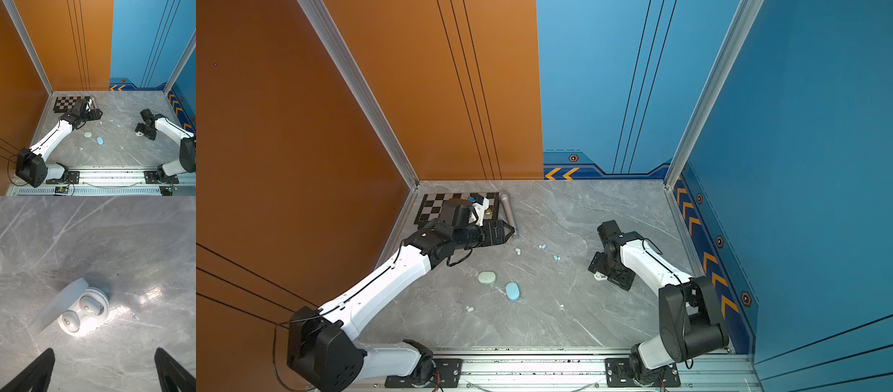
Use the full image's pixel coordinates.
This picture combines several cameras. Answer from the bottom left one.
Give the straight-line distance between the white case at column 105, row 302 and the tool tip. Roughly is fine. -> 41 millimetres.
